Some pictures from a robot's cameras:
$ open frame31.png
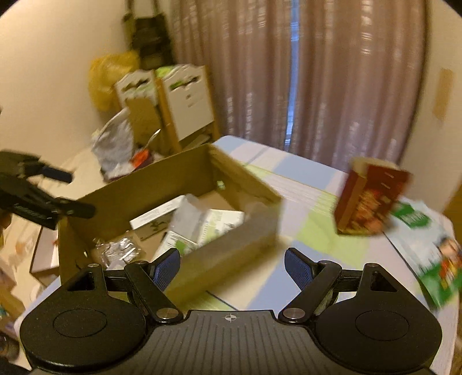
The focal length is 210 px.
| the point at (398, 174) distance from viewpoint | 27.7 centimetres |
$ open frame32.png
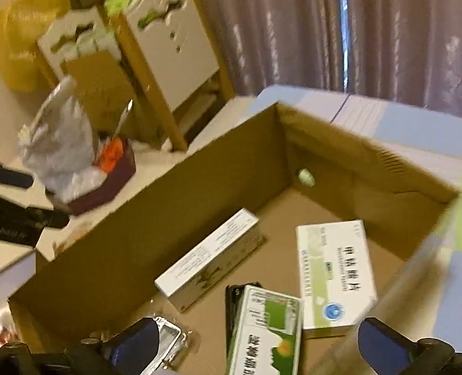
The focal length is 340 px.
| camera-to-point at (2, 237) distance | 21.8 centimetres |
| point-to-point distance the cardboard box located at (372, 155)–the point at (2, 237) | 31.1 centimetres |
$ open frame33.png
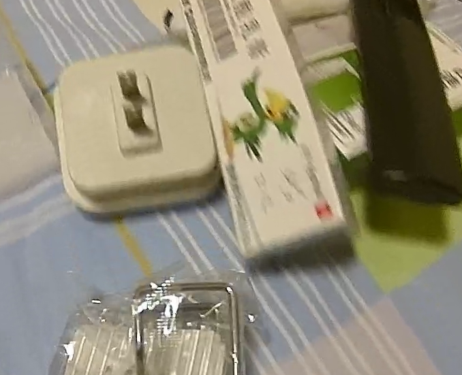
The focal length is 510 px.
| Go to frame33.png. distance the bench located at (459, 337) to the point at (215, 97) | 13.3 centimetres |
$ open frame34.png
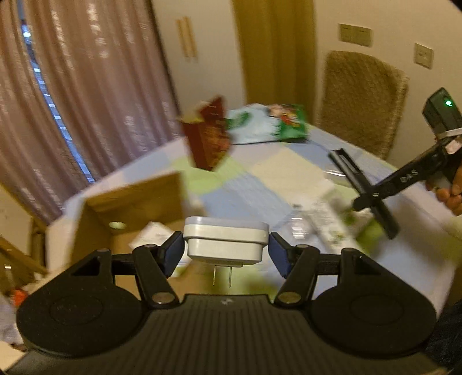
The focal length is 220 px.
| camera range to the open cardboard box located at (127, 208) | 39.3 centimetres |
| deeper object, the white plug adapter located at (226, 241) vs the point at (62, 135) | The point at (62, 135) |
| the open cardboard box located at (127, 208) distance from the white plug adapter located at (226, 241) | 32.8 centimetres |
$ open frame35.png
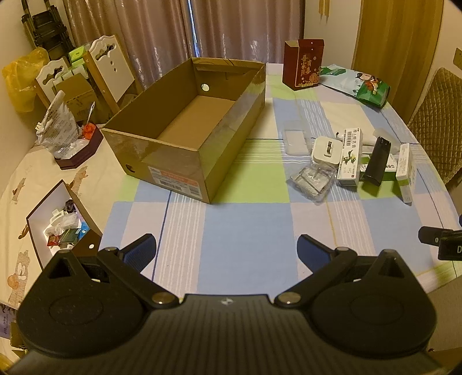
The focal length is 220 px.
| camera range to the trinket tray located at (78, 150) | 86.1 centimetres |
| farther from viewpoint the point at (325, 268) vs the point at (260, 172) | The point at (260, 172) |
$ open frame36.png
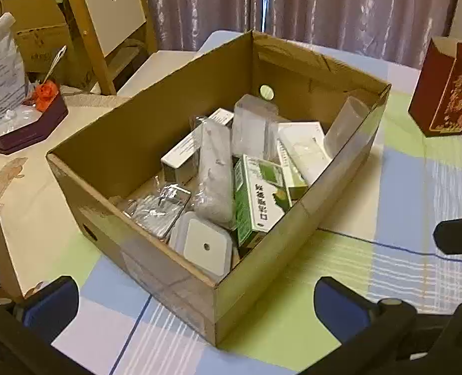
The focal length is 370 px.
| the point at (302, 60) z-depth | 46.8 centimetres |
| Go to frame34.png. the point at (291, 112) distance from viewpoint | 58.3 centimetres |
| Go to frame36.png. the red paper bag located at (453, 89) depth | 47.6 centimetres |
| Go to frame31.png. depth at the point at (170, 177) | 41.9 centimetres |
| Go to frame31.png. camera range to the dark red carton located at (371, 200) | 32.2 centimetres |
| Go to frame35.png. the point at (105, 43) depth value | 89.8 centimetres |
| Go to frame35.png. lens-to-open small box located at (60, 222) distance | 66.6 centimetres |
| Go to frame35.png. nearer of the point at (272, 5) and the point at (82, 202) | The point at (82, 202) |
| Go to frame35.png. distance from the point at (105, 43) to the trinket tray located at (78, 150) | 65.5 centimetres |
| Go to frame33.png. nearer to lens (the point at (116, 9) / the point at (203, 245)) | The point at (203, 245) |
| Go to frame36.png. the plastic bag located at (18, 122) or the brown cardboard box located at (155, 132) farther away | The plastic bag |
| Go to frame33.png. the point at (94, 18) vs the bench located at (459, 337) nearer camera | The bench located at (459, 337) |
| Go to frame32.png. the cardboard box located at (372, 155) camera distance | 28.6 centimetres |
